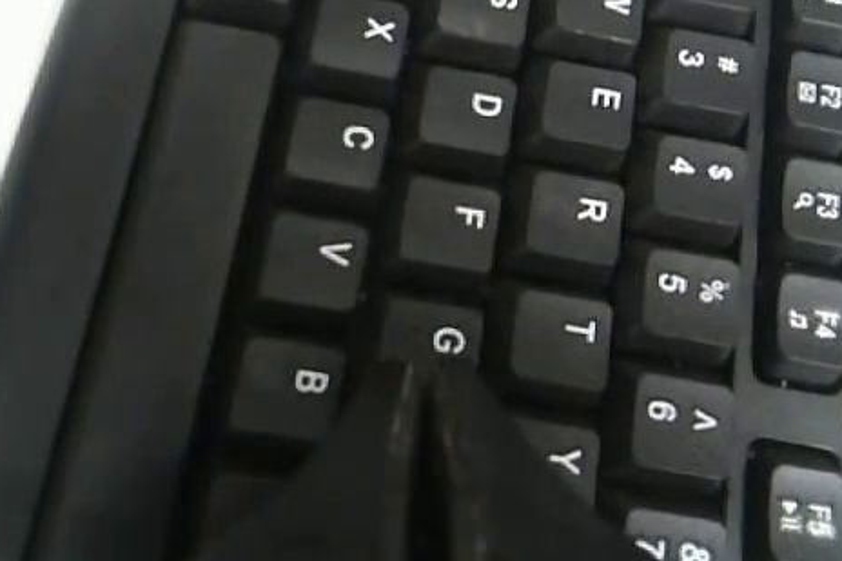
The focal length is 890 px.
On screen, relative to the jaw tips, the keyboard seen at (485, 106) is higher.
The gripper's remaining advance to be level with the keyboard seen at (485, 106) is 4 cm.
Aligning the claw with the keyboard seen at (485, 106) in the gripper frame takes 1 cm right and 4 cm up.
